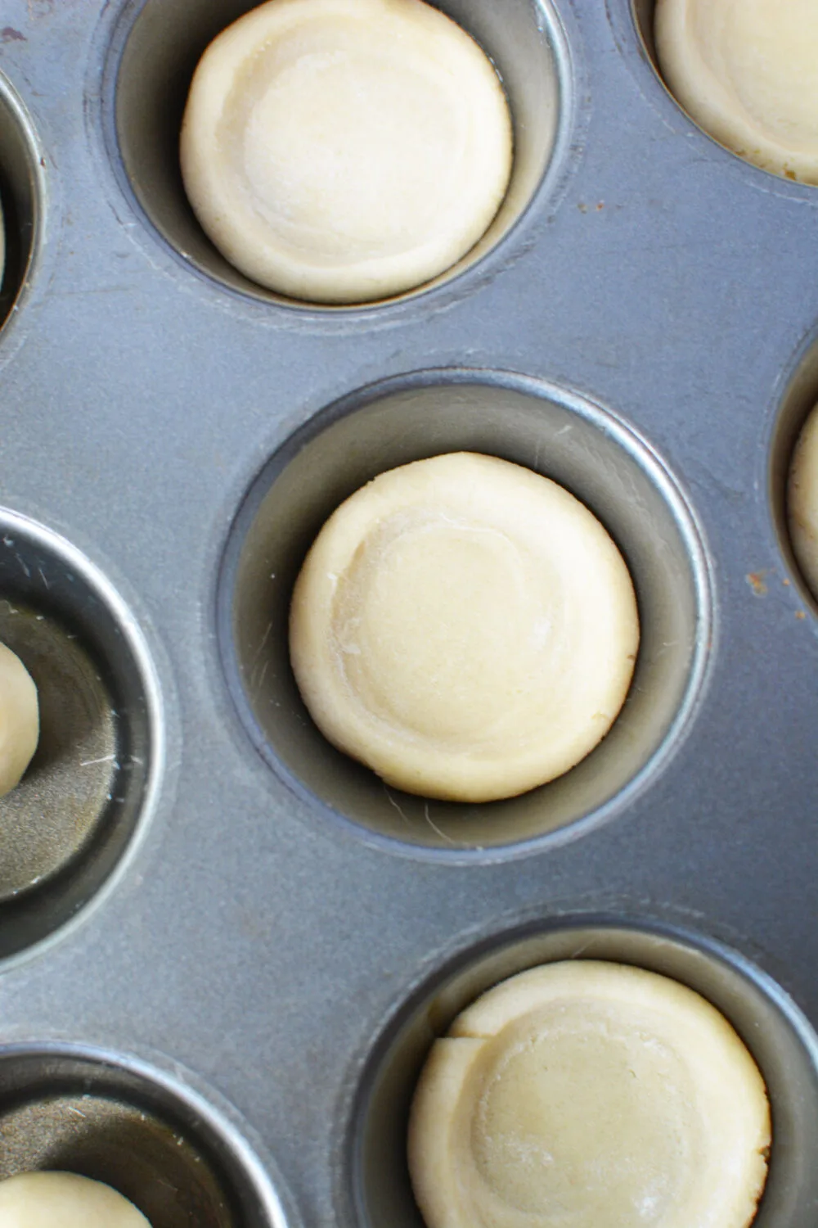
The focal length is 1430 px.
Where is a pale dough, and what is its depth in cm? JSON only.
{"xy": [464, 629], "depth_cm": 21.6}
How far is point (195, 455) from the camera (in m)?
0.21
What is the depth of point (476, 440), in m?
0.22
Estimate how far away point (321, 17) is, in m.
0.23
